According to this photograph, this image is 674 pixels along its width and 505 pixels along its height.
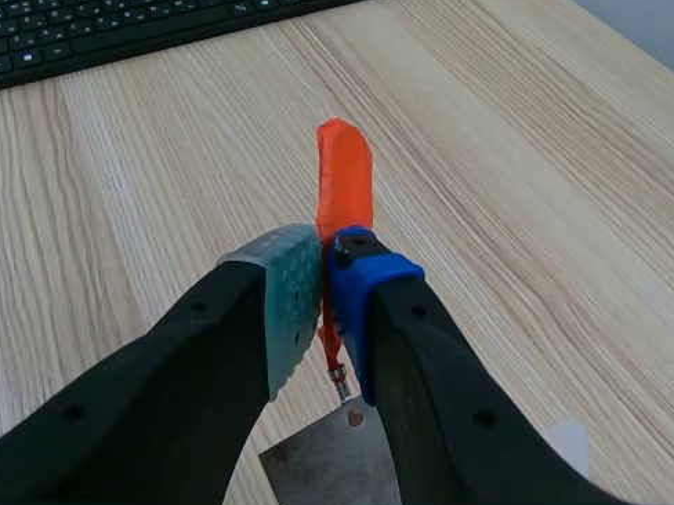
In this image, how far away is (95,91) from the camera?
1.229ft

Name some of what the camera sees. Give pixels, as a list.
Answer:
- orange clip (343, 182)

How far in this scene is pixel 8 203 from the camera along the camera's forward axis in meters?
0.319

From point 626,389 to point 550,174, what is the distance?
137 mm

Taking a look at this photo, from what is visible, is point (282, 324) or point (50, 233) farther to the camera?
point (50, 233)

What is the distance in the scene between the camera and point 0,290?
286 millimetres

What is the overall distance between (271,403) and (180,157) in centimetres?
16.8

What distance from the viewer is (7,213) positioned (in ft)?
1.034

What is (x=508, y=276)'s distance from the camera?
0.281 metres

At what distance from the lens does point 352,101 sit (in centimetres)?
36.4

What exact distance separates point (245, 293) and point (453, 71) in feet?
1.093

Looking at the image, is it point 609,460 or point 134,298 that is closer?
point 609,460

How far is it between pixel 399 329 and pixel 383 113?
11.42 inches

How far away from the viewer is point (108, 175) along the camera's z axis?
33.0 centimetres

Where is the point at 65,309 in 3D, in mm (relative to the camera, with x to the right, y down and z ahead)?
(-135, 28, 278)

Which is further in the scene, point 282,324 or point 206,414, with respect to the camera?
point 282,324

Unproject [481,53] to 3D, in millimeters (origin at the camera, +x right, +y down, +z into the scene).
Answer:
(108, -150, 393)

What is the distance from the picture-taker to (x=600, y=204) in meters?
0.307
